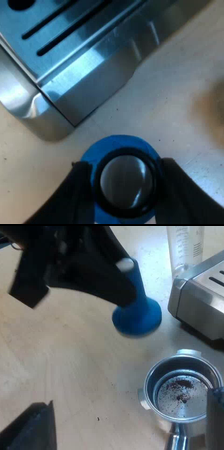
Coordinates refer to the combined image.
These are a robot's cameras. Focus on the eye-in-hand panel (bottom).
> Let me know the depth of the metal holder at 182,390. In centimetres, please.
26.0
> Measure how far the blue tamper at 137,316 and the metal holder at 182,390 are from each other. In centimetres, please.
8.6
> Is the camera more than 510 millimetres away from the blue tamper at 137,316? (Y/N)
N.
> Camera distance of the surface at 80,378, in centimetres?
35.1
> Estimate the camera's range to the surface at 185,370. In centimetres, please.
26.5
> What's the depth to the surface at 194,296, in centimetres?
33.3
